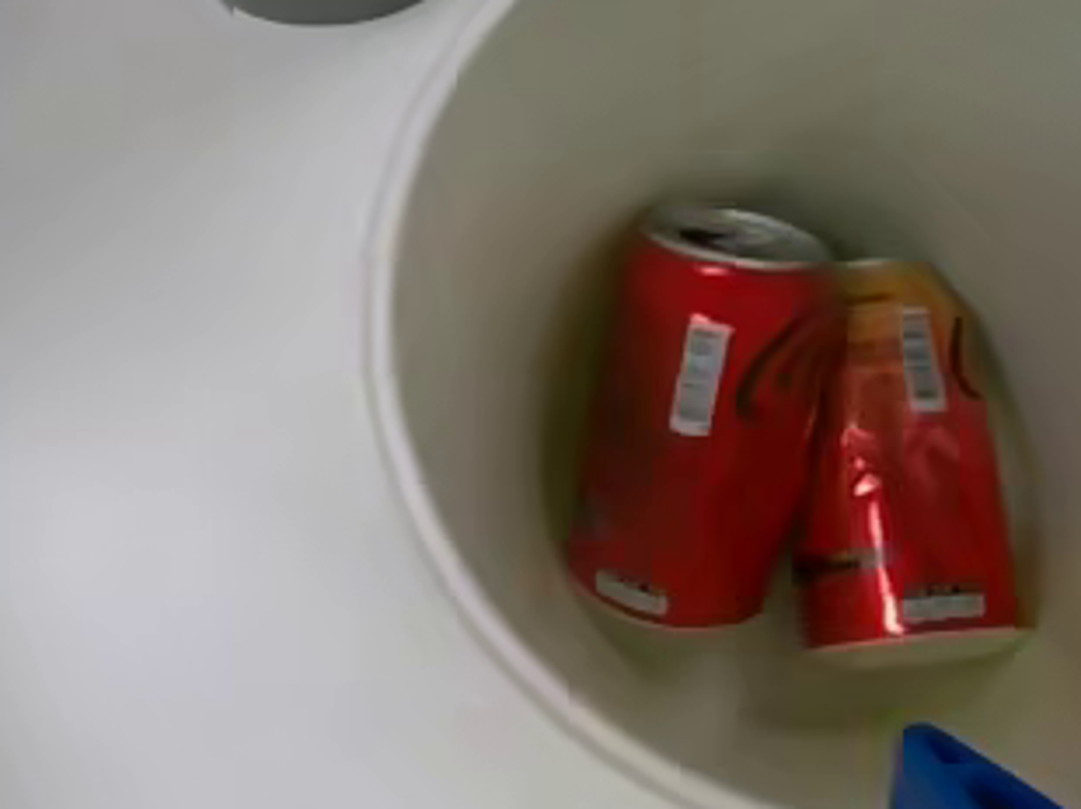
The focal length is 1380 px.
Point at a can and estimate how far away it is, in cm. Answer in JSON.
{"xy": [904, 524], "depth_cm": 38.7}
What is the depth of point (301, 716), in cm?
50.2
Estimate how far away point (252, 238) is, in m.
0.559
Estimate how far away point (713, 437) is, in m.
0.384
